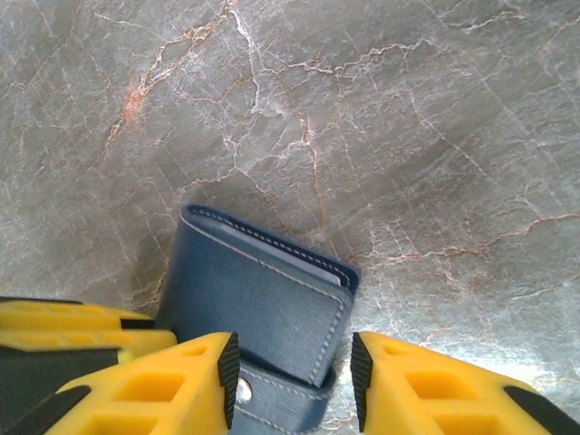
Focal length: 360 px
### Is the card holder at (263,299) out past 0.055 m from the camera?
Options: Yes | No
Yes

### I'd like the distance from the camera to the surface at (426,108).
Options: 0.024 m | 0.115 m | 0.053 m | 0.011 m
0.115 m

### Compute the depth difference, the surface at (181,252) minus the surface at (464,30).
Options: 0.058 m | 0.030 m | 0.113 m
0.030 m

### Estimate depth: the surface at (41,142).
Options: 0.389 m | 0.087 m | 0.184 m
0.184 m

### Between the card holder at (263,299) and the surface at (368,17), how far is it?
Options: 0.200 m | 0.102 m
0.102 m

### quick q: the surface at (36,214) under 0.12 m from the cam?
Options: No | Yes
No

